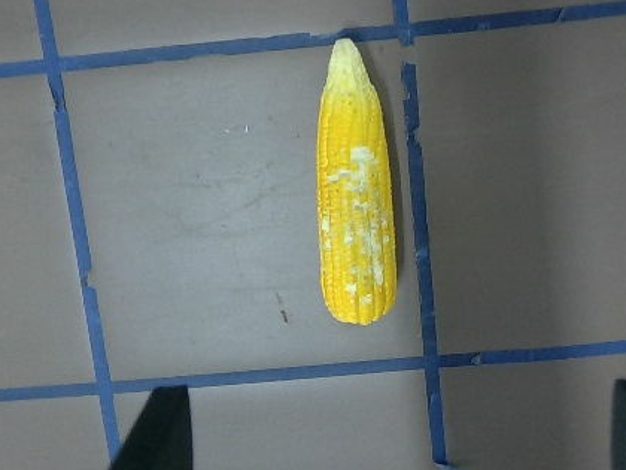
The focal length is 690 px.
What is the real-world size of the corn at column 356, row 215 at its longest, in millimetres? 179 millimetres
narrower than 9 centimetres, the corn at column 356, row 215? yes
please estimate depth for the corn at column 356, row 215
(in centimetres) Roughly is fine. 42 centimetres
